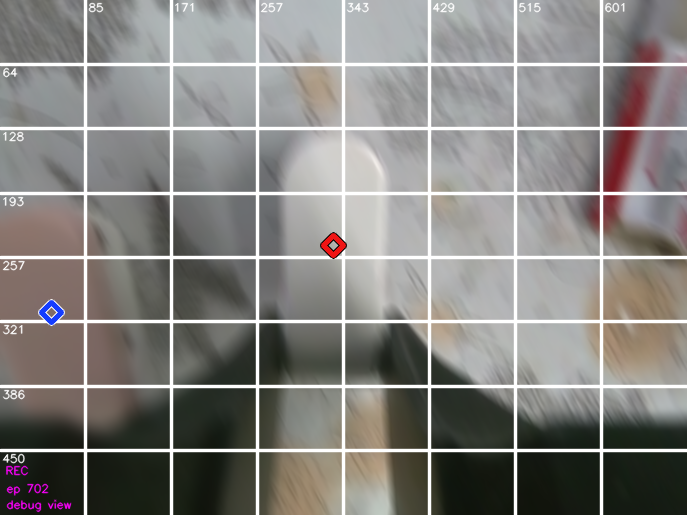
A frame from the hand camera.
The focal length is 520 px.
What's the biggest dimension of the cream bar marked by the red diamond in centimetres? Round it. roughly 5 centimetres
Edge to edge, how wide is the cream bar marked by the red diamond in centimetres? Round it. roughly 2 centimetres
